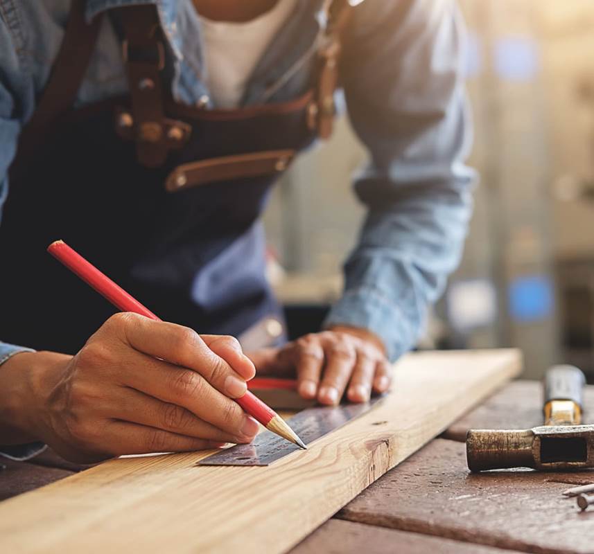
What's the camera depth reading for the hammer at (543, 439)?
a: 0.214 m b: 0.718 m c: 0.392 m
b

I want to know how far the shirt cuff at (374, 318) is from the camera.
a: 0.534 m b: 1.019 m
b

The spot at pixel (75, 290) is how far from the camera?
a: 1.035 m b: 0.249 m c: 2.110 m d: 0.508 m
a

How far back from the lens is the spot at pixel (30, 156)?
a: 0.569 m b: 1.520 m c: 0.930 m
c

